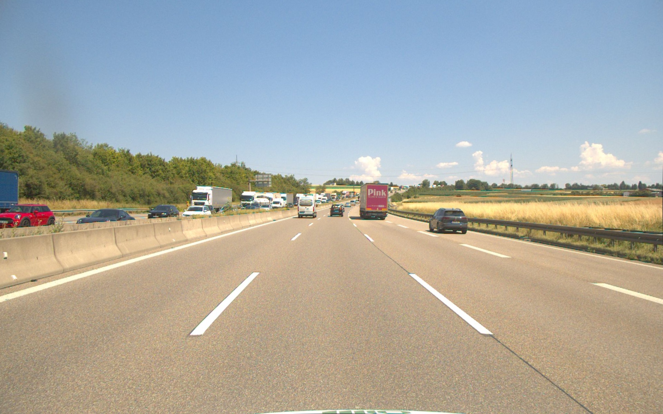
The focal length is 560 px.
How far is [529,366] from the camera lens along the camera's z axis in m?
5.36

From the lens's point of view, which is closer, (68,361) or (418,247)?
(68,361)

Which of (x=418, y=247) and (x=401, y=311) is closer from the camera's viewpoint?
(x=401, y=311)

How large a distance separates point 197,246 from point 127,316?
496 inches

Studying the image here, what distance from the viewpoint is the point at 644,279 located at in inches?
484

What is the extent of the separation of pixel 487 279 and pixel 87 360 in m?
8.62

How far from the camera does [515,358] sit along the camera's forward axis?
576 centimetres

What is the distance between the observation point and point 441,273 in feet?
42.2

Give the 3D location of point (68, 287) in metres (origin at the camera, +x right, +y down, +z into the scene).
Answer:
(-4.88, 1.45, 10.13)

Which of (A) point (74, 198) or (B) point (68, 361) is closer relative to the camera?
(B) point (68, 361)

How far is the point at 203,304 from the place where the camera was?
867 cm

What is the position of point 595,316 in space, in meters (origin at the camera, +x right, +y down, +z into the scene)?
(3.73, 1.55, 8.03)

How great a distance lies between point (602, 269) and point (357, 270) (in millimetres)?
6409

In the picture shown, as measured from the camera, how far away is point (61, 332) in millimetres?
6559

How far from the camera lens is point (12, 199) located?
150ft

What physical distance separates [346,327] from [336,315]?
2.25ft

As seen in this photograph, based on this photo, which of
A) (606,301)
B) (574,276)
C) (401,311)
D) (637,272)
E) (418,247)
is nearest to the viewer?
(401,311)

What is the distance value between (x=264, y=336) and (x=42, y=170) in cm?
8000

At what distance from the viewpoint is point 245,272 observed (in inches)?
499

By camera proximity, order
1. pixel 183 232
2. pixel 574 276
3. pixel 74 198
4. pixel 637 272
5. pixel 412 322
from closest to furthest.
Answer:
pixel 412 322 < pixel 574 276 < pixel 637 272 < pixel 183 232 < pixel 74 198

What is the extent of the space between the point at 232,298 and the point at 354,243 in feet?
44.8

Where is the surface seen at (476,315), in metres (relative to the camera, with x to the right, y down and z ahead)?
(1.99, 1.52, 7.96)

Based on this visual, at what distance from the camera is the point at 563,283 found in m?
11.4
